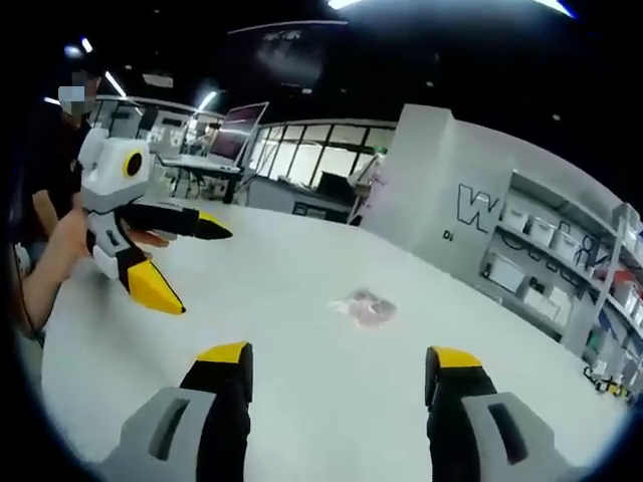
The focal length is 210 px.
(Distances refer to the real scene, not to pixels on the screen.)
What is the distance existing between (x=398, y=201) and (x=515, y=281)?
5.988 ft

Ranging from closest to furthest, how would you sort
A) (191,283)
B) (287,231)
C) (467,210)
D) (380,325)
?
1. (191,283)
2. (380,325)
3. (287,231)
4. (467,210)

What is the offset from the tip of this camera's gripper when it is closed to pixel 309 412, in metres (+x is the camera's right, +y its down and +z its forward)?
(-0.032, 0.078, 0.011)

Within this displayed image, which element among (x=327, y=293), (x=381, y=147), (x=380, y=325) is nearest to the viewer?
(x=380, y=325)

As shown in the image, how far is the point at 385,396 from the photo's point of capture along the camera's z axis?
178 millimetres

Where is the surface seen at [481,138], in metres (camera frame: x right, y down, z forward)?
(2.049, -1.583, 2.119)

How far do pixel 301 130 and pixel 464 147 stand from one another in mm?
4028

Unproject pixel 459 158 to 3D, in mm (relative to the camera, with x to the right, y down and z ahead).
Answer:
(1719, -1285, 2354)

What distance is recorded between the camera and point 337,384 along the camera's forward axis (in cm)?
17.9

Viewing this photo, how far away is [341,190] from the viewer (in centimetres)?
370.2

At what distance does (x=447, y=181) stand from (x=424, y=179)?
347 mm

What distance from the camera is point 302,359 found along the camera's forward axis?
0.642ft

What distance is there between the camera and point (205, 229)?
0.694 ft

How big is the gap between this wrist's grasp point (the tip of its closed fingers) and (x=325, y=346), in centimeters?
11.6

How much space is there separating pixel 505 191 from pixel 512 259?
93.8cm

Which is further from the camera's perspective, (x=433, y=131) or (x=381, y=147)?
(x=381, y=147)

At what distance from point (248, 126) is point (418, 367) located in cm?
78.5

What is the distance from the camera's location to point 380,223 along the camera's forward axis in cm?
288.8

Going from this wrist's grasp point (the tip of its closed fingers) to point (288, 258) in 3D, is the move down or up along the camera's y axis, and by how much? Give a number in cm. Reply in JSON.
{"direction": "up", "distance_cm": 4.0}

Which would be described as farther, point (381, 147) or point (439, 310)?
point (381, 147)

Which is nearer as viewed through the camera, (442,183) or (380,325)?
(380,325)

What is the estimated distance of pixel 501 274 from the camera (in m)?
1.710

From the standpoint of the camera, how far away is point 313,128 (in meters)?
4.647

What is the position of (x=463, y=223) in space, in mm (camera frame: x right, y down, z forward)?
(1658, -361, 2360)

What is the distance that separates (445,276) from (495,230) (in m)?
1.900

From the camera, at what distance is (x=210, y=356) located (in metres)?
0.079

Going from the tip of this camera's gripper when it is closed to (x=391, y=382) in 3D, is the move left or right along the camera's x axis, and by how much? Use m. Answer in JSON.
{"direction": "right", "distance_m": 0.053}
